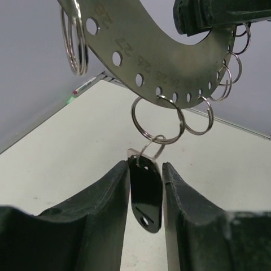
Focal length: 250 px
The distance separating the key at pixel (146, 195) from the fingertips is 2.5cm.
